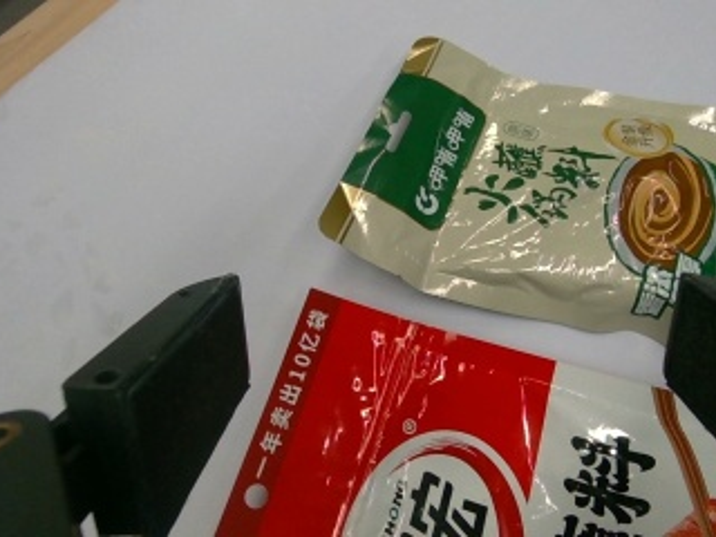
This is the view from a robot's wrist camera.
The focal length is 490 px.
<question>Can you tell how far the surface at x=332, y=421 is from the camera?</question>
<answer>about 186 millimetres</answer>
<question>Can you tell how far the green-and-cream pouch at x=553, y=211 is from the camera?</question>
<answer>about 200 millimetres</answer>
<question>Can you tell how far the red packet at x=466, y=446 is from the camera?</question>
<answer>about 177 millimetres</answer>
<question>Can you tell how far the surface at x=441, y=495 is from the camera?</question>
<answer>about 172 millimetres</answer>
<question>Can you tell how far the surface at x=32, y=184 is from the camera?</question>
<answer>about 284 millimetres</answer>
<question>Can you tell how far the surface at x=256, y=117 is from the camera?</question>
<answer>about 270 millimetres</answer>
